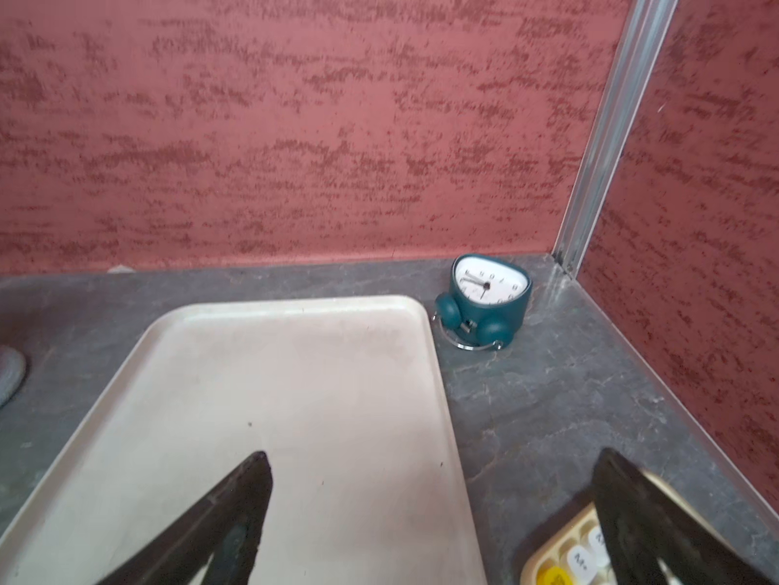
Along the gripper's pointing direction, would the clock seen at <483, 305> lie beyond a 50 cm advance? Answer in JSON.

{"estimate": false}

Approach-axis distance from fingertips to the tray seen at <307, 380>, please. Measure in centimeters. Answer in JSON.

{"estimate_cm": 16.5}

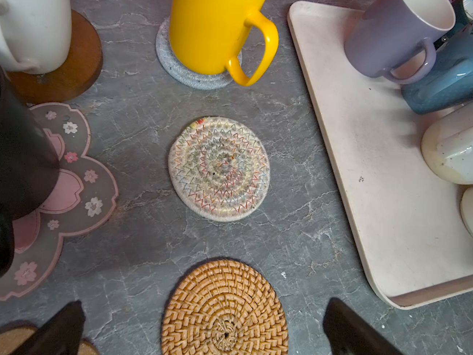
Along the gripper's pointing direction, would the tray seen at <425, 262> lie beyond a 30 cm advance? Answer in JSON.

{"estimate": false}

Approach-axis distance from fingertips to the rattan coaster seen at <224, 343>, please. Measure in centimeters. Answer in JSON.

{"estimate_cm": 5.7}

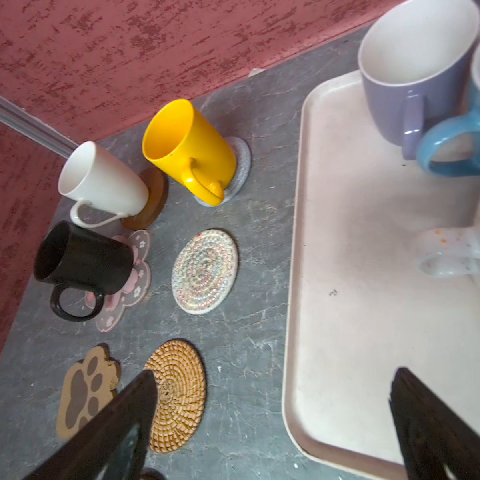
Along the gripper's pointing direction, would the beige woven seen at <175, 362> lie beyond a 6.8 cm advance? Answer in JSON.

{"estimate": true}

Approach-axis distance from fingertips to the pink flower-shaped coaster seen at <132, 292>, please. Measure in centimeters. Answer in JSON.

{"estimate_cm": 26.4}

